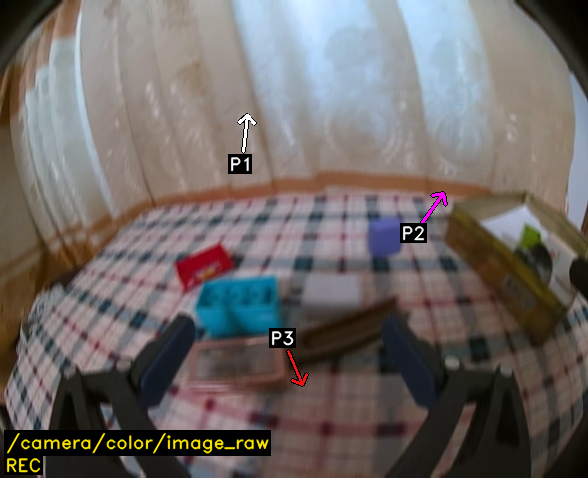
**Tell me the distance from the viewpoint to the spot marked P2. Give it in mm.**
Its depth is about 337 mm.

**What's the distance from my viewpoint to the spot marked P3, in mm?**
Its depth is about 138 mm.

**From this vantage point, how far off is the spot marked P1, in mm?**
Its depth is about 317 mm.

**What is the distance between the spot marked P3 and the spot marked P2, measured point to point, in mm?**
The distance is about 398 mm.

